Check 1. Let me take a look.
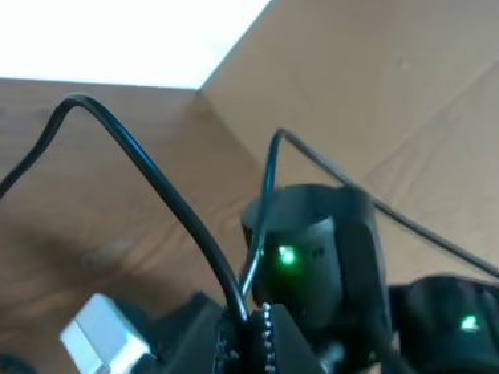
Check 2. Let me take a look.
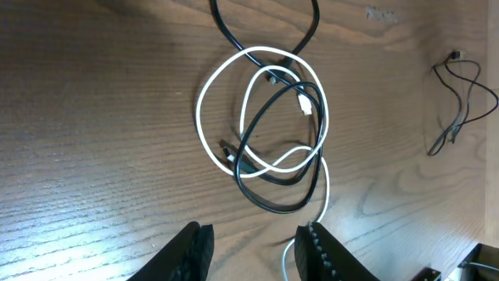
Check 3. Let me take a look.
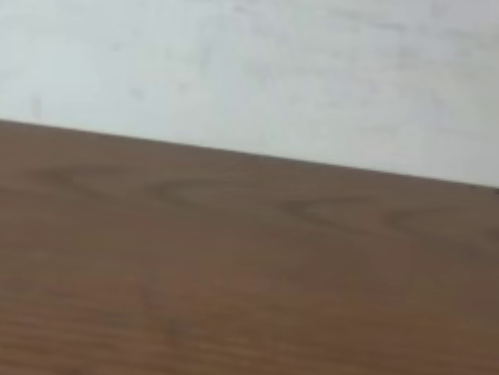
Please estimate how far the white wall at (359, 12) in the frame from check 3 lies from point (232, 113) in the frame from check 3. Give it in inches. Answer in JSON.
{"value_in": 5.6}

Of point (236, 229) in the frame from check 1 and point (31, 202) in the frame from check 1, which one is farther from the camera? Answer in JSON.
{"value": "point (236, 229) in the frame from check 1"}

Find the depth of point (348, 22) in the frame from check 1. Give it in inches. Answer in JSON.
{"value_in": 33.8}

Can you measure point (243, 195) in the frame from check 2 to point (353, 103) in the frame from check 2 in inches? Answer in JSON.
{"value_in": 7.4}

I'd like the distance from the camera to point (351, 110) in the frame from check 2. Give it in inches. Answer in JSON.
{"value_in": 13.3}

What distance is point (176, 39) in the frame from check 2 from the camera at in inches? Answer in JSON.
{"value_in": 8.0}

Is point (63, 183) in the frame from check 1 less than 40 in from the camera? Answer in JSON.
{"value": true}

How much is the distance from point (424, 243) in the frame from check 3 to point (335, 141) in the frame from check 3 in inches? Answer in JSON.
{"value_in": 5.9}

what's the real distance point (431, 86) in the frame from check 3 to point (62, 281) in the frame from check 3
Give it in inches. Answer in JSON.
{"value_in": 15.9}

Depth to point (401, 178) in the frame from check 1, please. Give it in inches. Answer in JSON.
{"value_in": 34.1}

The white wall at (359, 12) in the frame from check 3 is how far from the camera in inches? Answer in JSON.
{"value_in": 23.3}

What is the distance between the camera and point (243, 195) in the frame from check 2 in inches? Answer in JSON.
{"value_in": 9.7}

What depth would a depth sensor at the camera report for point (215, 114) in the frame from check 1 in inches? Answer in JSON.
{"value_in": 40.1}

